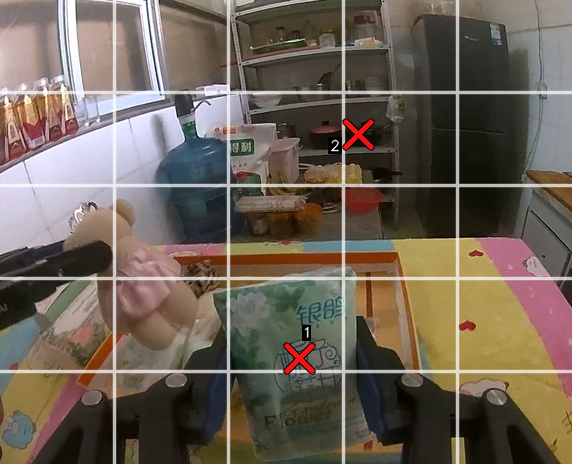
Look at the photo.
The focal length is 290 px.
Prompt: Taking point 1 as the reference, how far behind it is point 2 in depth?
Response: 177.3 centimetres

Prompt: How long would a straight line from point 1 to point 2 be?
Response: 197.0 centimetres

